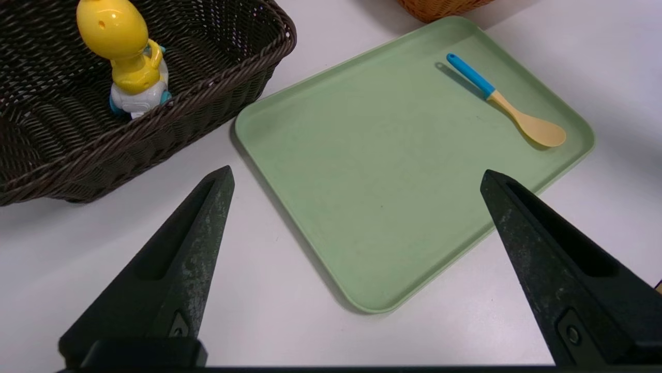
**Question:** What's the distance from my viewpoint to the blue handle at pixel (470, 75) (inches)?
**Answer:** 16.9 inches

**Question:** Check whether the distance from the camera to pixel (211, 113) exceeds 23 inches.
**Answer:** No

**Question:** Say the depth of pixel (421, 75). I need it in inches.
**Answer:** 17.5 inches

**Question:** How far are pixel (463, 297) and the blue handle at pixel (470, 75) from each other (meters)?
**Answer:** 0.278 meters

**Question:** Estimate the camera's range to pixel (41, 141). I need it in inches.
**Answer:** 13.6 inches

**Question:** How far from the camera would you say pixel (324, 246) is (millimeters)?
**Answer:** 332 millimeters

